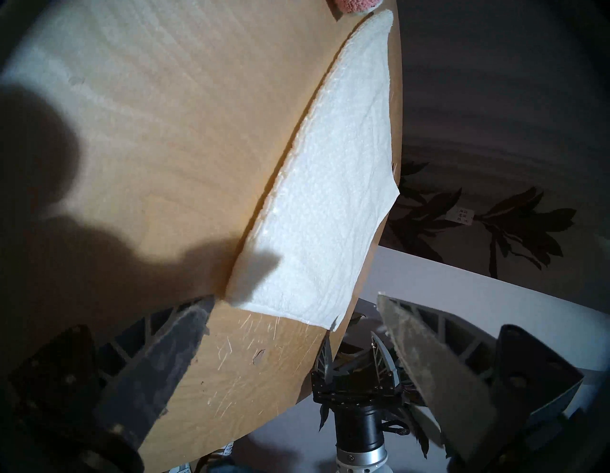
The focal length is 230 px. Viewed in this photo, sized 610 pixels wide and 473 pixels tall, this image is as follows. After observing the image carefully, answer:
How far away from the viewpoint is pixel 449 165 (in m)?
1.129

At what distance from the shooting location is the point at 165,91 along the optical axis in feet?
0.256

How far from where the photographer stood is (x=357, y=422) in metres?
0.300

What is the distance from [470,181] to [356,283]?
108.8 centimetres

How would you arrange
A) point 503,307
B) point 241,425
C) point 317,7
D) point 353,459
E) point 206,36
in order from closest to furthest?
point 206,36 → point 317,7 → point 241,425 → point 353,459 → point 503,307

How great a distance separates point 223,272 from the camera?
0.437 ft

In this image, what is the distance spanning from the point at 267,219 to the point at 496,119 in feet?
3.743

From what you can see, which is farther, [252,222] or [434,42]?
[434,42]

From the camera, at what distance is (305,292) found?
22.7 centimetres

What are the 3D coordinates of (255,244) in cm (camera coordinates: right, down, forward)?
(-2.7, 0.5, 13.8)

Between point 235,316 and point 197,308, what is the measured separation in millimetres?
68

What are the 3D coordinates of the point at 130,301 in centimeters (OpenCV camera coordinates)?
(-7.1, 2.8, 8.8)

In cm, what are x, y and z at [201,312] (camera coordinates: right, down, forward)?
(-4.2, 3.3, 9.5)

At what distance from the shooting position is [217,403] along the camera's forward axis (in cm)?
16.0

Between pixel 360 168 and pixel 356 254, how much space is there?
0.150m

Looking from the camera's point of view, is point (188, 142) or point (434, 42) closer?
point (188, 142)

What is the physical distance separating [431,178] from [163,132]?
145.2 cm

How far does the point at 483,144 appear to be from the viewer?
0.931 meters

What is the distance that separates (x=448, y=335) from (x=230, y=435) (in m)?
0.230

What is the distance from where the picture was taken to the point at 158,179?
0.285ft

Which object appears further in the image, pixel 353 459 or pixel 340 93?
pixel 353 459

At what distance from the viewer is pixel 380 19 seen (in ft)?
0.635

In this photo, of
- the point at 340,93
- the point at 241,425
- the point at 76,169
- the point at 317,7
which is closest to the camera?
the point at 76,169
